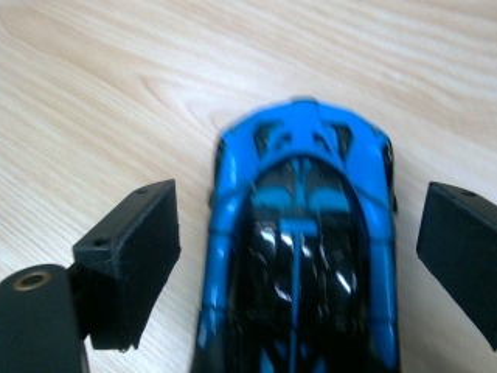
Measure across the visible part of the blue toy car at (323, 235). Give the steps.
Actual size ~ 6.2 cm
Edge pixels: (208, 237), (393, 234)
Size in pixels = sqrt((393 - 208)**2 + (237 - 234)**2) = 185 px
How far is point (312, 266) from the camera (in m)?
0.103
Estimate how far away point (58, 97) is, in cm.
18.0
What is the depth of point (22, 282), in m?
0.062
